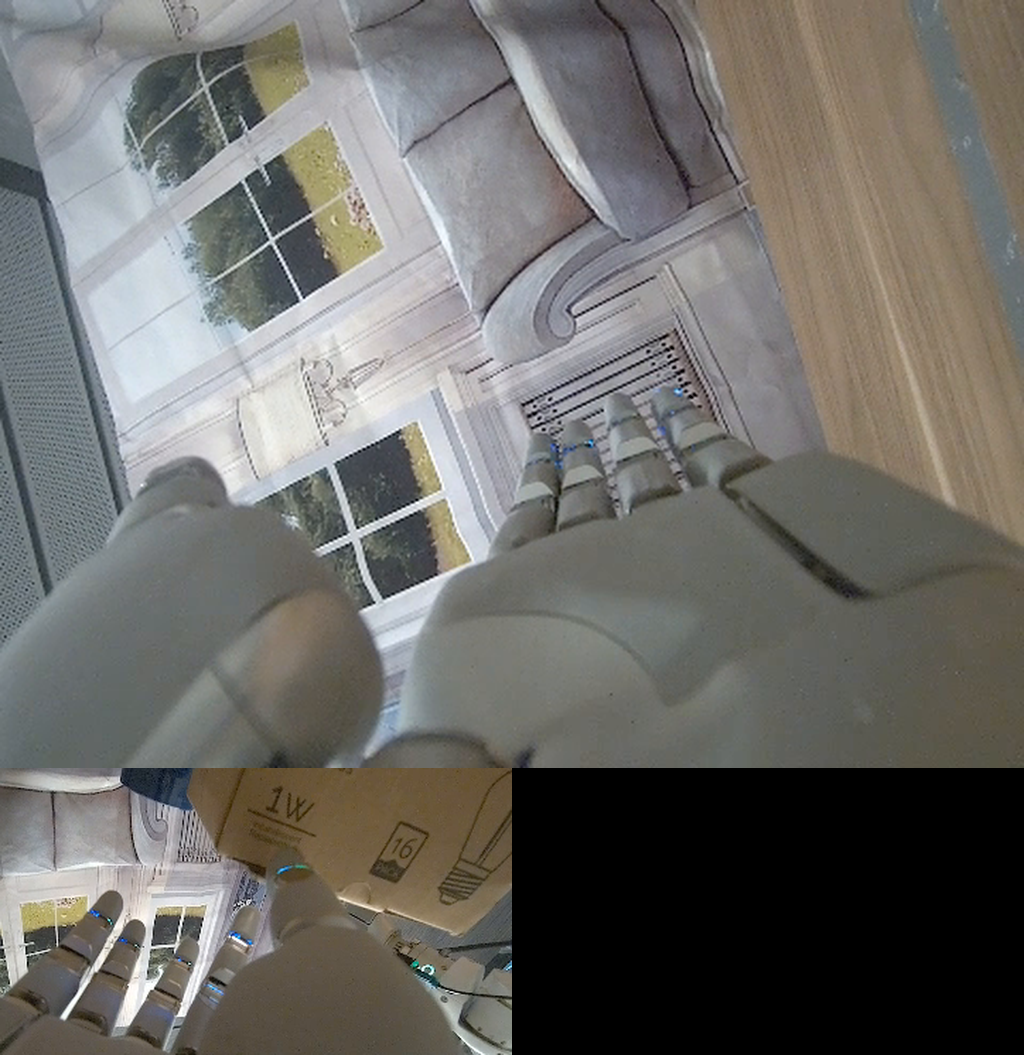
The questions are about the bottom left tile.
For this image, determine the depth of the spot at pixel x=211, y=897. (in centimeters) Estimated at 94.1 centimeters.
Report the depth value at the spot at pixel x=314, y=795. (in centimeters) Roughly 15.1 centimeters from the viewpoint.
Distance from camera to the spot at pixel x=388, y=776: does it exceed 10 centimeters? yes
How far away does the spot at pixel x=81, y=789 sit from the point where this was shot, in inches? Its depth is about 22.9 inches.
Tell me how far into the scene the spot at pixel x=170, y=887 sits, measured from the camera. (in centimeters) Roughly 83.2 centimeters from the viewpoint.
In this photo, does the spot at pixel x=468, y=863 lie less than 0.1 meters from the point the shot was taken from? no
